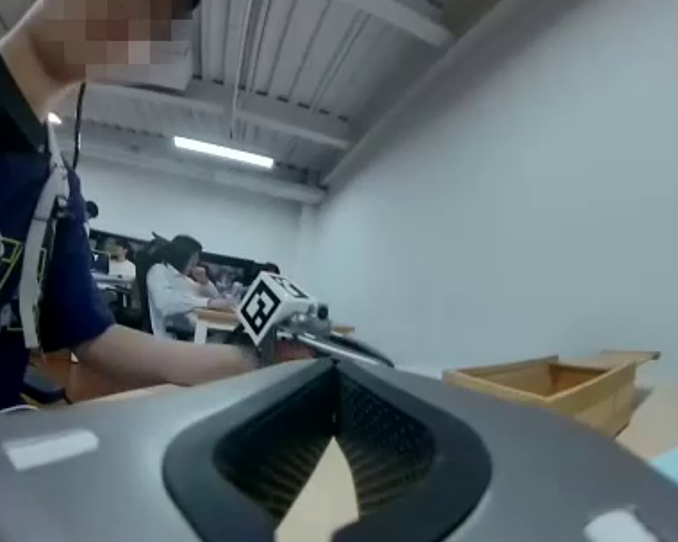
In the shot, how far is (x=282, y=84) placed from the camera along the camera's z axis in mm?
2710

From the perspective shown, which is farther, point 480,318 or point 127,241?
point 127,241

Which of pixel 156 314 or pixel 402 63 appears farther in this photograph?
pixel 402 63

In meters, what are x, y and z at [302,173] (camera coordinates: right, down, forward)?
(-0.677, -1.787, 4.703)

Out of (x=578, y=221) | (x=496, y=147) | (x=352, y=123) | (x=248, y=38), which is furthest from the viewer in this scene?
(x=352, y=123)

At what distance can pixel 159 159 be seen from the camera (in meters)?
3.712

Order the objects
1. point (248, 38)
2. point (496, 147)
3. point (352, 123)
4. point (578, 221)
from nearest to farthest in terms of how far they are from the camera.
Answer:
point (578, 221) → point (496, 147) → point (248, 38) → point (352, 123)

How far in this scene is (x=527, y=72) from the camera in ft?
3.580

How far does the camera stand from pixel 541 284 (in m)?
1.111

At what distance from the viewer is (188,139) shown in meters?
2.898

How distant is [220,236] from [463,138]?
402.8 centimetres

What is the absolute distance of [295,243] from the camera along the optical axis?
4920mm

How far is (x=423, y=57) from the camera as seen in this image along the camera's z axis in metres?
1.869

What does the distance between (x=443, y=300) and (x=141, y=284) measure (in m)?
1.877

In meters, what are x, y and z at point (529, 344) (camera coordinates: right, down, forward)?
(0.900, 0.376, 1.139)

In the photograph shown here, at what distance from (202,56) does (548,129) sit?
3.334 meters

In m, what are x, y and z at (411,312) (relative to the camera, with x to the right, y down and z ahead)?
(0.546, 0.324, 2.021)

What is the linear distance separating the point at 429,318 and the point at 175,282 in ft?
5.354

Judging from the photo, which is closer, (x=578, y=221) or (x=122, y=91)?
(x=578, y=221)

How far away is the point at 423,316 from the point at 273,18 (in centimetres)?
291.1

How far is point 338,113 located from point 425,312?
281.1 cm

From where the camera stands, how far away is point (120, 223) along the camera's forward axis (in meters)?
3.731

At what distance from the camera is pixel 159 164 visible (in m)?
3.766
